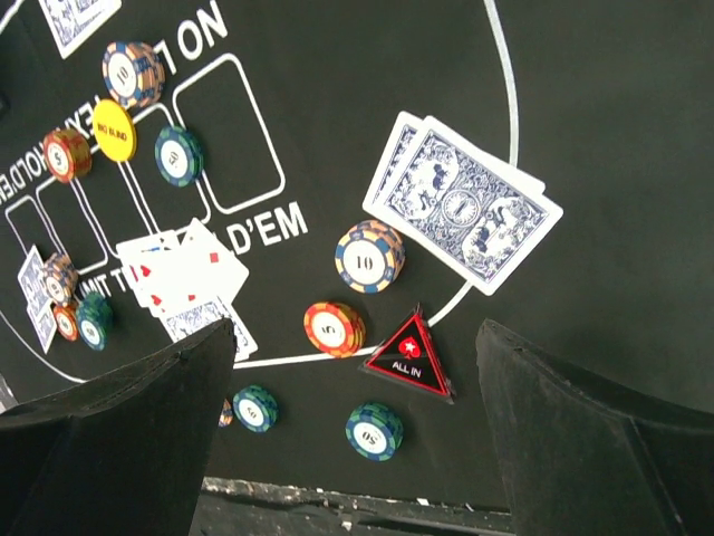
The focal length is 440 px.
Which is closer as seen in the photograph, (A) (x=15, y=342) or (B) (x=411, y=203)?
(B) (x=411, y=203)

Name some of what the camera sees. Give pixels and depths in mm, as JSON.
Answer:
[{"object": "orange chip", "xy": [334, 327], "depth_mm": 301}, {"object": "red triangular marker", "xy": [409, 357], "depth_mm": 288}]

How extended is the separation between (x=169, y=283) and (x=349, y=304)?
18.4 cm

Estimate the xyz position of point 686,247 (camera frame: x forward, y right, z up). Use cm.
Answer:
(20.1, 15.3, 1.2)

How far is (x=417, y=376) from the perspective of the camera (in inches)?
11.44

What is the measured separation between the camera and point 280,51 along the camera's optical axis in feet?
0.86

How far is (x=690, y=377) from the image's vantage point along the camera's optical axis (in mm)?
220

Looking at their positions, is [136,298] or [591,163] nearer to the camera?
[591,163]

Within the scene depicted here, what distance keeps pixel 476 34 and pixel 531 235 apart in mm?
104

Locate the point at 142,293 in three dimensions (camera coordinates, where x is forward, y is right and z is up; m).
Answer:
(0.414, -0.205, -0.020)

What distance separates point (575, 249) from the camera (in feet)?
0.73

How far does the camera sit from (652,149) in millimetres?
194

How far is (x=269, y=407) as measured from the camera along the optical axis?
0.37 metres

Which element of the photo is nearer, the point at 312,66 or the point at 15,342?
the point at 312,66

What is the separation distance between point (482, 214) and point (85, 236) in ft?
1.26

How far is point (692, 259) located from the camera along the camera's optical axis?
0.661ft

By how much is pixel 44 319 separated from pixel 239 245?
0.34 meters

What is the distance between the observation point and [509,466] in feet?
0.38
